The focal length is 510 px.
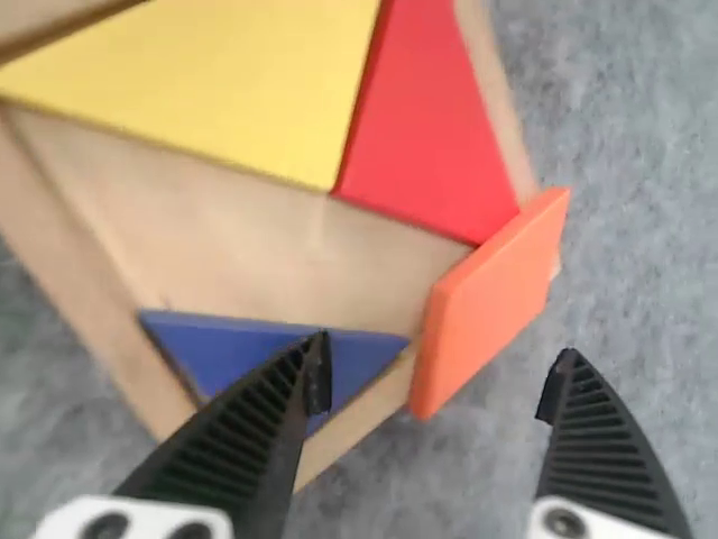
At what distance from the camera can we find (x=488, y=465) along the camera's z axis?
18.3 cm

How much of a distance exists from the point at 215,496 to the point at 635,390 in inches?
7.98

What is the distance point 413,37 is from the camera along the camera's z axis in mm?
137

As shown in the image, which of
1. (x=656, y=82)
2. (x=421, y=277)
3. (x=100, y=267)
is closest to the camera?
(x=100, y=267)

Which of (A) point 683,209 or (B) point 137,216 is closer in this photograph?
(B) point 137,216

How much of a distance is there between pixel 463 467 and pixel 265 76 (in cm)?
14.0

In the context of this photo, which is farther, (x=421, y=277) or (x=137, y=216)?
(x=421, y=277)

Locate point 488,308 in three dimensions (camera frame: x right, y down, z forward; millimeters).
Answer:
(41, 13, 157)

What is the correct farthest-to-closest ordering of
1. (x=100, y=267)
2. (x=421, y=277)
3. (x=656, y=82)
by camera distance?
(x=656, y=82), (x=421, y=277), (x=100, y=267)

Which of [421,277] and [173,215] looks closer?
[173,215]

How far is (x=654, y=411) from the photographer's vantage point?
0.233 m

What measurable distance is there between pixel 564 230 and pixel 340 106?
0.356 ft

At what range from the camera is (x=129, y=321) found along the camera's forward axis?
0.114 metres

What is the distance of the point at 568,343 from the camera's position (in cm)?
19.8

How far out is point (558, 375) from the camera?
0.362ft

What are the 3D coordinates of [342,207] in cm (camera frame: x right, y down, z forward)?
(-0.3, -1.6, 13.9)

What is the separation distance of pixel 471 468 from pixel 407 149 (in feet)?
0.369

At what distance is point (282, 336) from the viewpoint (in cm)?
12.8

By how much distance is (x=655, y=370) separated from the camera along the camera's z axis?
0.756 ft

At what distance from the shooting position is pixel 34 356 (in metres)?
0.108

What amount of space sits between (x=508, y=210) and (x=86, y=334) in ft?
0.406

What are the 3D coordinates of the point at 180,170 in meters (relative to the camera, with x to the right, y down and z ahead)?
(-0.040, -0.022, 0.116)

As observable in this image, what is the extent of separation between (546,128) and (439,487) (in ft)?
0.423
